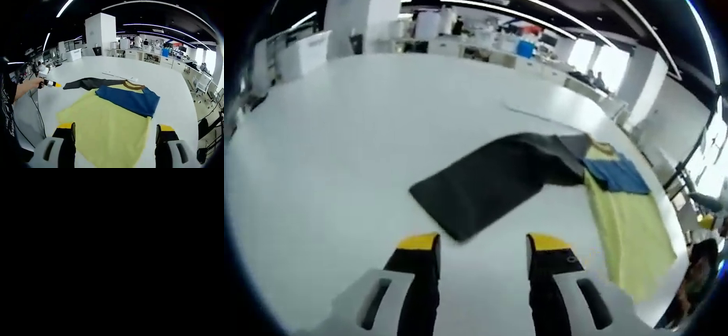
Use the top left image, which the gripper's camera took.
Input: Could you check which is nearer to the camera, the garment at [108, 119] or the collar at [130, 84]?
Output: the garment
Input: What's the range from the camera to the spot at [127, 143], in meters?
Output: 0.179 meters
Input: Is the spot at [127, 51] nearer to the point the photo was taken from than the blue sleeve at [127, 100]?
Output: nope
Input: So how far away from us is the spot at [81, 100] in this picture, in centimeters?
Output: 33.5 centimeters
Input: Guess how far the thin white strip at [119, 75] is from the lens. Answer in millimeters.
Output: 544 millimeters
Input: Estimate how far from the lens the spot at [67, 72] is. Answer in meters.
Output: 0.717 meters
